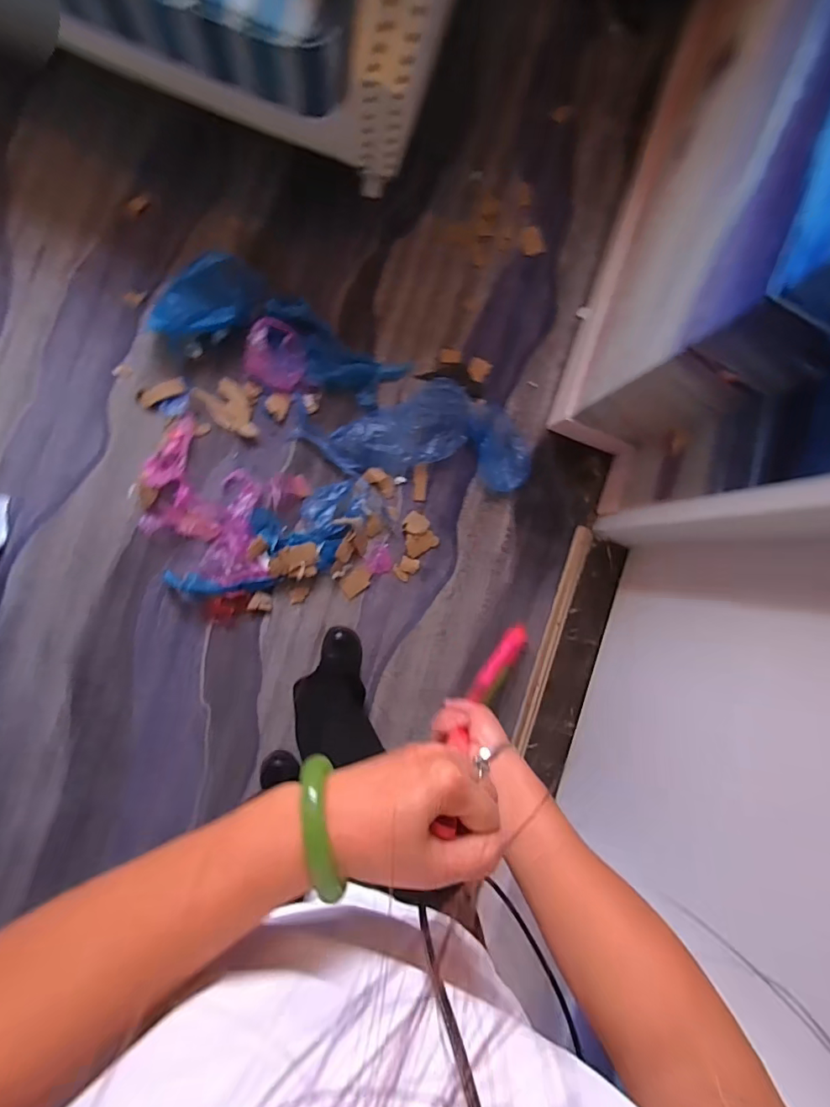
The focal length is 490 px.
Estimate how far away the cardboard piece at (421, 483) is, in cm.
127.1
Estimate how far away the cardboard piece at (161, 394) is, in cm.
116.7
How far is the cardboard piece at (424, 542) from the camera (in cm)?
126.5
